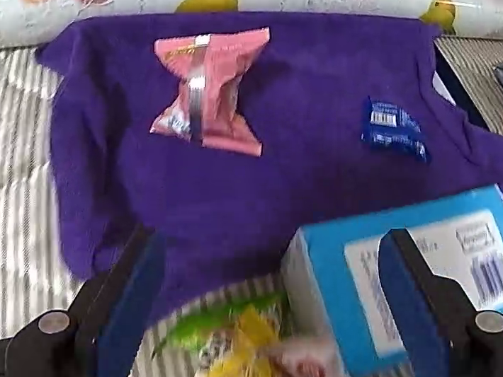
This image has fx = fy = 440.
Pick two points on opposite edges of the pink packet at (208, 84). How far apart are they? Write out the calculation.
True size ≈ 8.1 cm
Opposite edges: (205, 146), (212, 34)
Size in the image = sqrt((212 - 205)^2 + (146 - 34)^2) = 112 px
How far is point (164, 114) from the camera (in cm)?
31.1
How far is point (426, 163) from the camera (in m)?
0.343
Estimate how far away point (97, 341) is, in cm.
6.9
